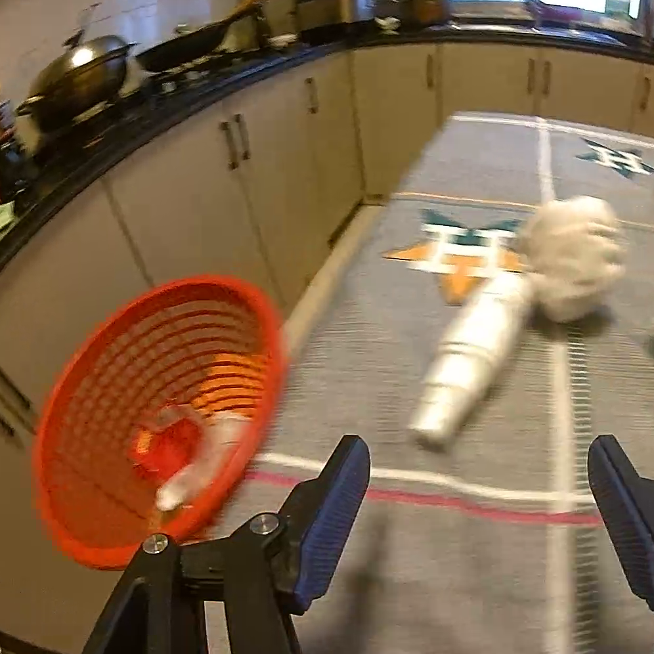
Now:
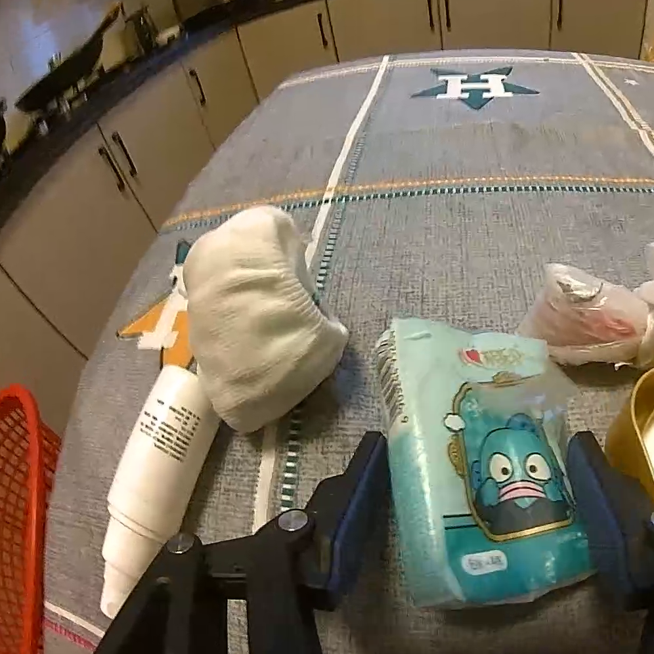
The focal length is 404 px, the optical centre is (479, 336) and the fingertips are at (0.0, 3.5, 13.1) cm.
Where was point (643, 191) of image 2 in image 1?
out of view
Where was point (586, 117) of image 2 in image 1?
out of view
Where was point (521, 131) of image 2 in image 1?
out of view
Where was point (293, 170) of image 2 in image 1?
[509, 187]
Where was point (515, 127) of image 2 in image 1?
out of view
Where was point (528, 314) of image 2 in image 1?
out of view
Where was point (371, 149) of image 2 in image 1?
[566, 188]
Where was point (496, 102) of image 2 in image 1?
[638, 175]
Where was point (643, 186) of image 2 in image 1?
out of view
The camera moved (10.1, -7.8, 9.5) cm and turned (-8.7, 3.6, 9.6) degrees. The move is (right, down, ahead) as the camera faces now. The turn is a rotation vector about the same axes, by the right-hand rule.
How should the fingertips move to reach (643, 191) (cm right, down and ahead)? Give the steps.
Same point in image 1: out of view, so can't triangulate
Depth ≈ 20.7 cm
Right of the camera ≈ 9.4 cm
Down from the camera ≈ -8.3 cm
Offset = (right, down, depth) - fingertips = (9.4, -8.3, 20.7) - (0.0, 3.5, 13.1) = (9.4, -11.8, 7.6) cm
Is that point where the fingertips would close? no
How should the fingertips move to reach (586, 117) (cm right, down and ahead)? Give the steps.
Same point in image 1: out of view, so can't triangulate
Depth ≈ 26.3 cm
Right of the camera ≈ 7.9 cm
Down from the camera ≈ -16.3 cm
Offset = (right, down, depth) - fingertips = (7.9, -16.3, 26.3) - (0.0, 3.5, 13.1) = (7.9, -19.8, 13.2) cm
Is that point where the fingertips would close? no
